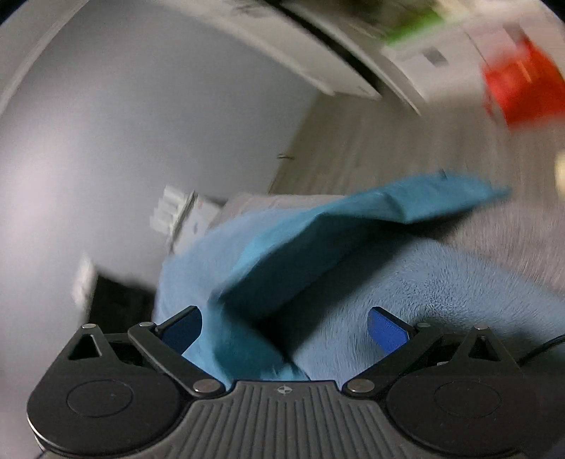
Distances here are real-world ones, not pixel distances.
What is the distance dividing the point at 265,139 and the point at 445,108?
1.289 metres

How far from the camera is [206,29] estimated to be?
1525 mm

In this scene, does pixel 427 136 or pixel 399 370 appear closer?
pixel 399 370

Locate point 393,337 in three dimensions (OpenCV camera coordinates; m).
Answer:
(0.046, 0.039, 0.101)

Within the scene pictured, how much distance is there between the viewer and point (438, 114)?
1.139 m

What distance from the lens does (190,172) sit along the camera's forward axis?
5.576ft

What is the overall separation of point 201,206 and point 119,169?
26.13 inches

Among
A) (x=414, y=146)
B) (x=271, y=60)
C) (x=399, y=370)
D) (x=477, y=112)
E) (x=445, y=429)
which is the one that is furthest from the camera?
(x=271, y=60)

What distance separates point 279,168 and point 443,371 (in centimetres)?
205.9

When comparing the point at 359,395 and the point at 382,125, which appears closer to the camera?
the point at 359,395

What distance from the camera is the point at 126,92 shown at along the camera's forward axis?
4.671ft

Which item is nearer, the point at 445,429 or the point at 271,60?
the point at 445,429

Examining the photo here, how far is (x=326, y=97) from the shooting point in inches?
76.29

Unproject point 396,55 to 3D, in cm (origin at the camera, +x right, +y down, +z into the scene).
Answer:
(56.4, -96.7, 100.6)

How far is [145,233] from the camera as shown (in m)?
1.629

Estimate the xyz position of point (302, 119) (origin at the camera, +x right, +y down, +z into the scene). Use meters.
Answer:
(0.136, -1.024, 1.997)

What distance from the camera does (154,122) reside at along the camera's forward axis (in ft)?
5.071

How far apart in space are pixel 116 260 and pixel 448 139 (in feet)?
7.061

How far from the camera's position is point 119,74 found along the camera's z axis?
137.3 cm

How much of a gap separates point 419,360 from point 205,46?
2.277m

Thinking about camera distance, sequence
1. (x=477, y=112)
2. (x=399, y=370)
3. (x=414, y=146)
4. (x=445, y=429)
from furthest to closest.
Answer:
(x=414, y=146), (x=477, y=112), (x=399, y=370), (x=445, y=429)

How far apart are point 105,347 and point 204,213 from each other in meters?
1.719

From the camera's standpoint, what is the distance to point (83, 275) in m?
1.463
